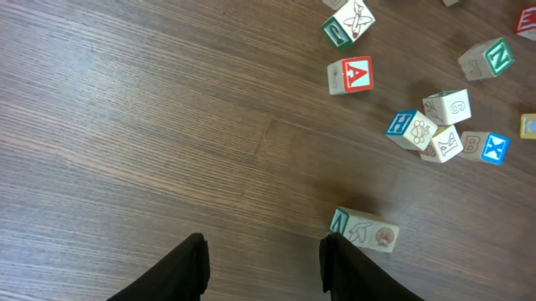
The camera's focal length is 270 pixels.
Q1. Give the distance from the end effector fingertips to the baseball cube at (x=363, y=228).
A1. The baseball cube at (x=363, y=228) sits 20 cm from the gripper's fingertips.

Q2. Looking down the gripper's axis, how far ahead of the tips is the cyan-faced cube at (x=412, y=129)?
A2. To be level with the cyan-faced cube at (x=412, y=129), the gripper must still advance 18 cm.

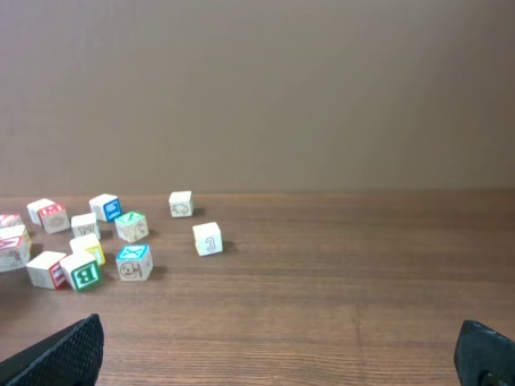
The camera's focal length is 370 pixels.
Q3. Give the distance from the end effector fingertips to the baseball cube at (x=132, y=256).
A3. The baseball cube at (x=132, y=256) sits 36 cm from the gripper's fingertips.

